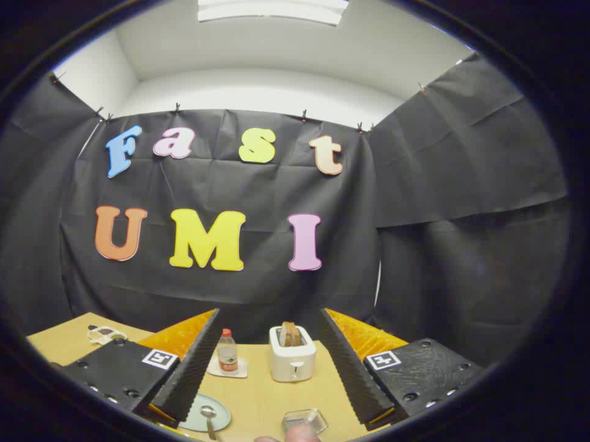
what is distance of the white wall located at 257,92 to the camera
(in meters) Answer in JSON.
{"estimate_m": 1.013}
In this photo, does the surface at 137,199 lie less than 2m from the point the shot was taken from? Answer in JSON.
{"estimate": true}
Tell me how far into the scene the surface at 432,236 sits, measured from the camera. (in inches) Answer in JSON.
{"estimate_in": 25.4}
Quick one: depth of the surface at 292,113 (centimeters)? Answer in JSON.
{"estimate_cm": 103.2}
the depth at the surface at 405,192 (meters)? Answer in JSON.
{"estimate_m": 0.802}
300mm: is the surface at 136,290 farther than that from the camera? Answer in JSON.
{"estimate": true}
